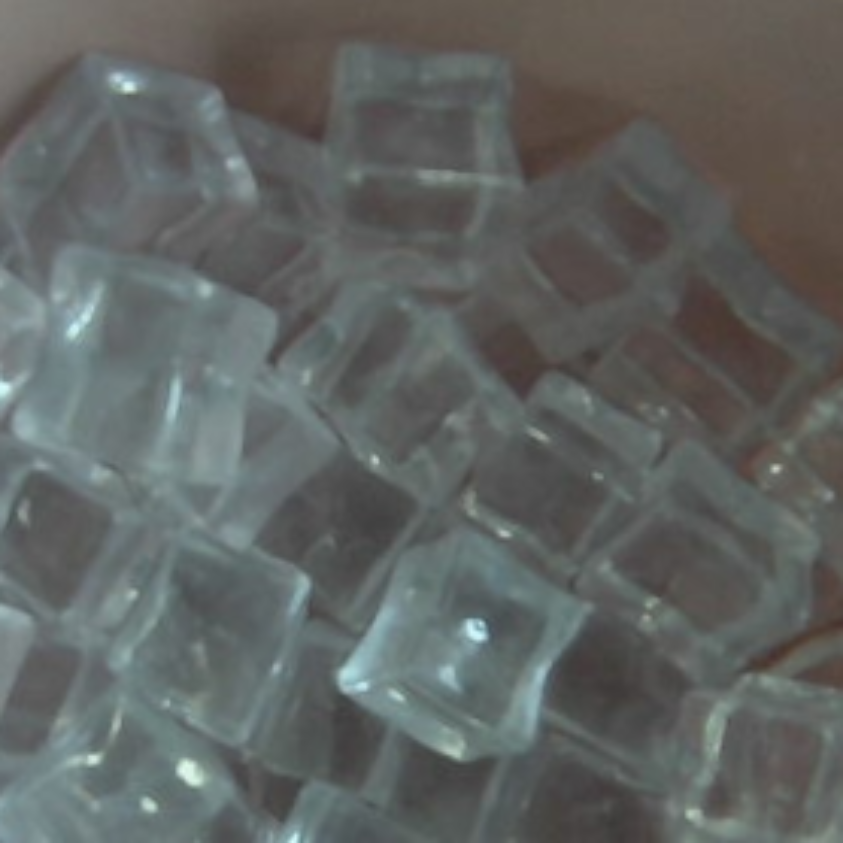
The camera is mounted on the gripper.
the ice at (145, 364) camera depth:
14.6 centimetres
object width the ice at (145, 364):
2.6 centimetres
